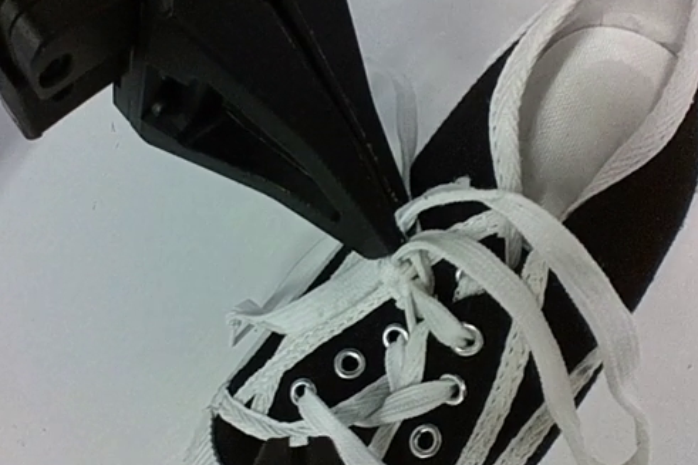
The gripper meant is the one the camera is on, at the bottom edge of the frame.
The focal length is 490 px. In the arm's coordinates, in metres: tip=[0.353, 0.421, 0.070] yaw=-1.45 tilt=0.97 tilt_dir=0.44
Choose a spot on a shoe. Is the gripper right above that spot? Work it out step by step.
Shoe: pixel (444, 357)
Spot straight below the gripper: (346, 449)
Gap right in the picture ~ 0.028 m
Gap up in the picture ~ 0.022 m
Picture right, in the arm's axes = (cos(yaw), sin(yaw)) = (cos(-1.45), sin(-1.45)) = (0.121, -0.993)
Picture up, in the arm's axes = (-sin(yaw), cos(yaw)) = (0.993, 0.121)
Move = gap right * picture right + gap up * picture up = 0.028 * (0.121, -0.993) + 0.022 * (0.993, 0.121) = (0.025, -0.025) m
Target = tip + move = (0.353, 0.421) + (0.025, -0.025) = (0.378, 0.396) m
Length of the move = sqrt(0.025**2 + (-0.025)**2) = 0.035 m
Lined up (within 0.02 m)? 0.035 >= 0.02, so no
